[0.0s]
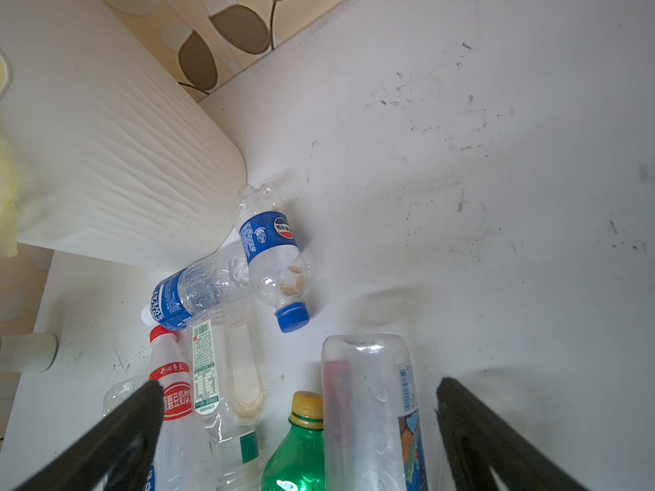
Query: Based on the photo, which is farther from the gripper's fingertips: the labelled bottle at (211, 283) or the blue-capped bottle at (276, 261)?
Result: the labelled bottle
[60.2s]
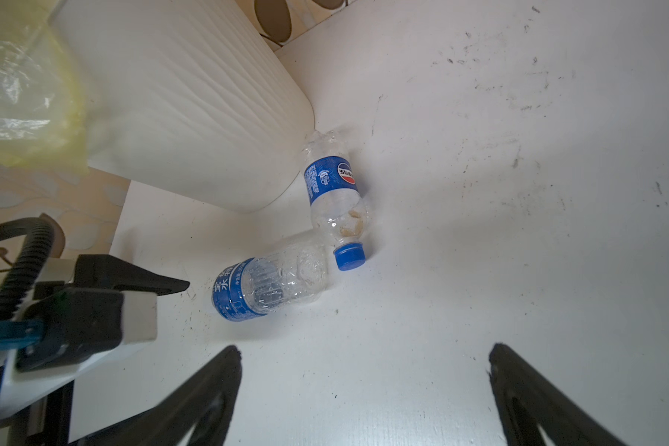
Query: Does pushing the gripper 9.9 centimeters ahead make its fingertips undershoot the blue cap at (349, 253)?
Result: yes
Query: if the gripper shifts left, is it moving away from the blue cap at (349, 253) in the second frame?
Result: no
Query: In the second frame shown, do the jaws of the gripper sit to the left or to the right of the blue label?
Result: right
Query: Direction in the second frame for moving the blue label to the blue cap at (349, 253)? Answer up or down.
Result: down
